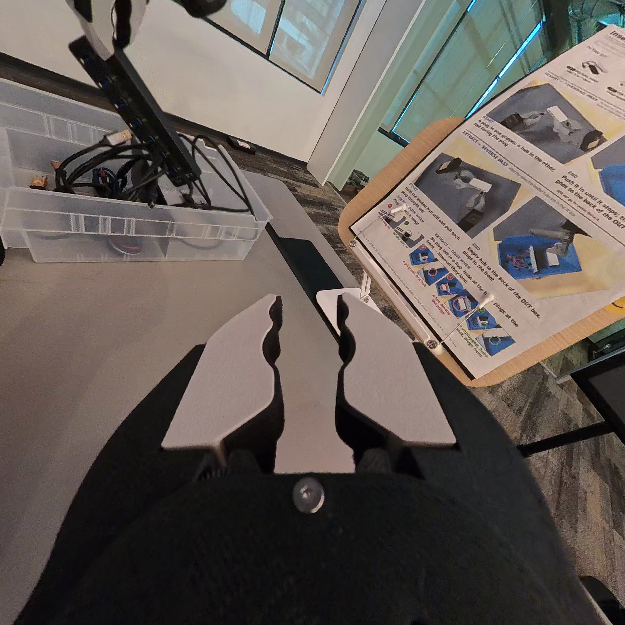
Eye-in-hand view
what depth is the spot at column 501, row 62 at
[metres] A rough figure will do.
~3.85 metres
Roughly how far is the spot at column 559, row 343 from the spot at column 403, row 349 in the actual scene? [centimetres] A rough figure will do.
~32 centimetres
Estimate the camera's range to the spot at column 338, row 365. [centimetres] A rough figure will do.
~43 centimetres
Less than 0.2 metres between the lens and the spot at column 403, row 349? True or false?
True
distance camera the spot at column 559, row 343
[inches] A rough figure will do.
~11 inches
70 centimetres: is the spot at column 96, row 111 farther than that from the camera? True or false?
False
